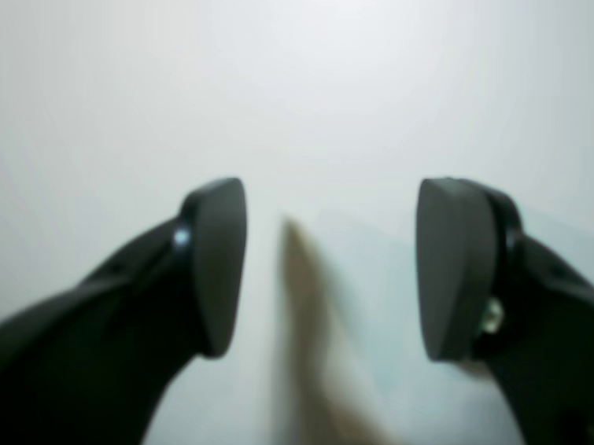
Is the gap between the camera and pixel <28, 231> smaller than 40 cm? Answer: yep
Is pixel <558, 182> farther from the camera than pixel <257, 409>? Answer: nope
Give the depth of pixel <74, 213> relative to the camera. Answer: approximately 19.0 cm
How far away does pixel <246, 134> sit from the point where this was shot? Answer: approximately 16.0 cm
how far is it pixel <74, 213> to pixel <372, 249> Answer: approximately 12.7 cm
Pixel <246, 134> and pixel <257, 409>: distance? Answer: approximately 11.3 cm
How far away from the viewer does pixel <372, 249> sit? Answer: approximately 15.2 cm
